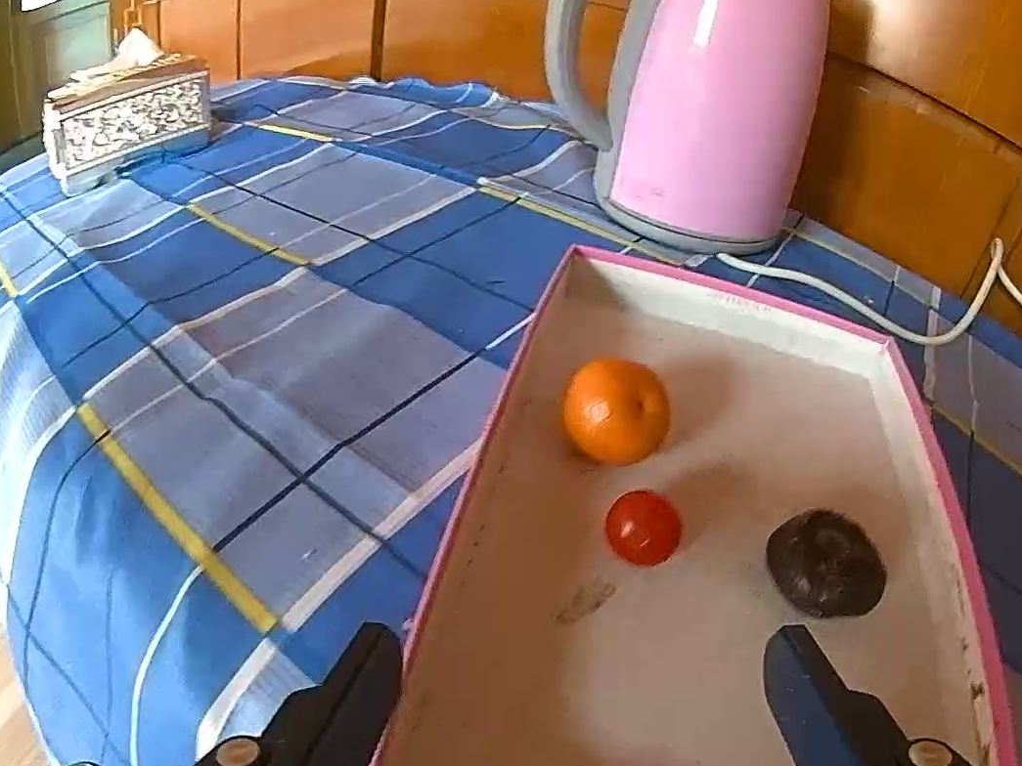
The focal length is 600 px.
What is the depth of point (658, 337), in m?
0.300
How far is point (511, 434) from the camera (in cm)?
22.8
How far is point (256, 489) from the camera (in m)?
0.197
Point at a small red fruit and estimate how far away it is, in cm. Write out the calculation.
Location: (643, 529)
Edge pixels: (608, 511), (677, 546)
Apparent size = √((677 − 608)² + (546 − 511)²) = 77 px
True size ≈ 2.6 cm
Distance = focal length × true size ÷ apparent size = 600 × 2.6 ÷ 77 = 20.3 cm
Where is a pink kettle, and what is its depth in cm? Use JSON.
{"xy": [709, 82], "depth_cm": 30.6}
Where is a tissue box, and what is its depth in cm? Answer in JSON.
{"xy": [127, 116], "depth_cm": 35.5}
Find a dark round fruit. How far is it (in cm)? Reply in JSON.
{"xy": [826, 577], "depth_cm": 18.8}
